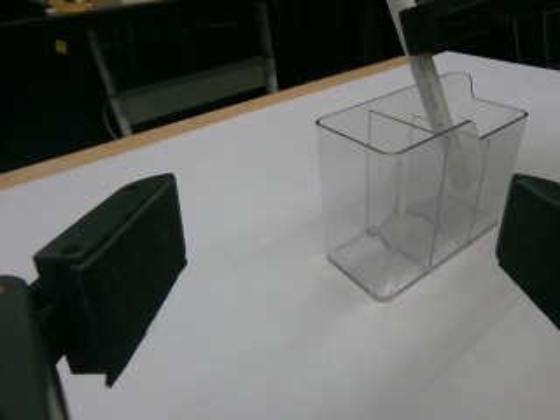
**Question:** What's the distance to the spot at (300,378) from the camera position (millimeters)? Roughly is fine.
**Answer:** About 199 mm.

**Question:** What's the distance to the spot at (468,310) from the camera position (millimeters)? Roughly is fine.
**Answer:** About 216 mm.

**Question:** What's the distance to the spot at (39,216) from the camera position (millimeters)? Roughly is fine.
**Answer:** About 372 mm.

